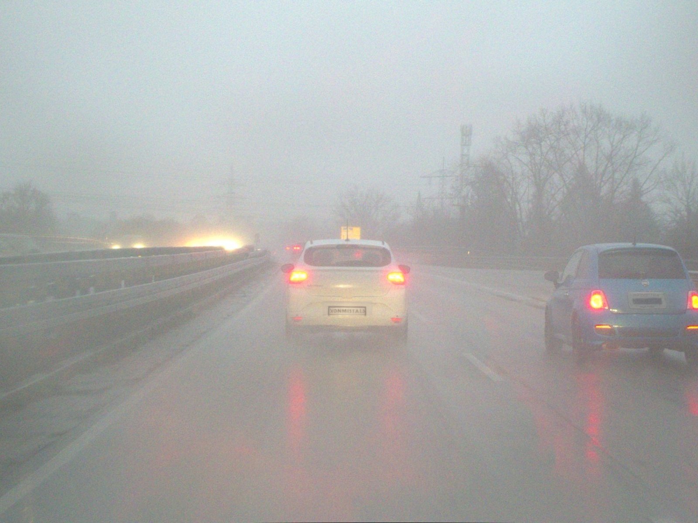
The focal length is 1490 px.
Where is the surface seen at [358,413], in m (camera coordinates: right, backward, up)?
(0.12, -19.51, -1.98)

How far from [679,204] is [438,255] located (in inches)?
146

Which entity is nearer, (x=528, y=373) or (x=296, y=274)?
(x=528, y=373)

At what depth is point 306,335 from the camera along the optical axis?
64.6ft

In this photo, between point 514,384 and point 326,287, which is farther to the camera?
point 326,287

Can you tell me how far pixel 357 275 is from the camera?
64.5 ft

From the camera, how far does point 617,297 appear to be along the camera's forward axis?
16986 mm

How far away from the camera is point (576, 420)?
16.8 meters

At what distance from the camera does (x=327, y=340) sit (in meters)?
19.7

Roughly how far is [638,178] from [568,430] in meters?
2.98

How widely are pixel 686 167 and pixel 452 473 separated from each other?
8.32 m

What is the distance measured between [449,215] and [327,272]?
1774 millimetres

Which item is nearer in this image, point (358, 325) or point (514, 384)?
point (514, 384)

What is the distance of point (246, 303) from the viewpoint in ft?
64.2

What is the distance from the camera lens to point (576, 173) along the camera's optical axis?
17.0 meters

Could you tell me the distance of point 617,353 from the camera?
1694 centimetres

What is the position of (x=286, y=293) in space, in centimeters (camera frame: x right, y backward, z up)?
(-82, -1958, -42)

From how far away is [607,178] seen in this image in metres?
17.0

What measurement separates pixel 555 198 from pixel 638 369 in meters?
2.15

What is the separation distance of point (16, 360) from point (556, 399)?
6062mm

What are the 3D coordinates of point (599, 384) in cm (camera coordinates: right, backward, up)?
(283, -1686, -138)
